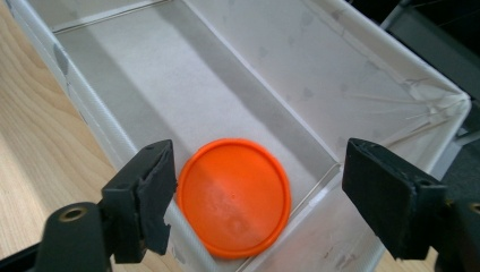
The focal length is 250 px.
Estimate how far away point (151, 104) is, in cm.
36.5
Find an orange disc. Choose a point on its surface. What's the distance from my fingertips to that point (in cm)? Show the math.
Where the fingertips would meet: at (259, 150), depth ≈ 11.2 cm
Orange disc: at (234, 196), depth ≈ 32.4 cm
Forward = object depth - fingertip depth = 32.4 - 11.2 = 21.2 cm
Right of the fingertips ≈ -1.5 cm
Down from the fingertips ≈ 7.3 cm
Distance = sqrt(forward^2 + right^2 + down^2) = sqrt(21.2^2 + (-1.5)^2 + 7.3^2) = 22.5 cm
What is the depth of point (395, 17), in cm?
129.3
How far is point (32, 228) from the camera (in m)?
0.266
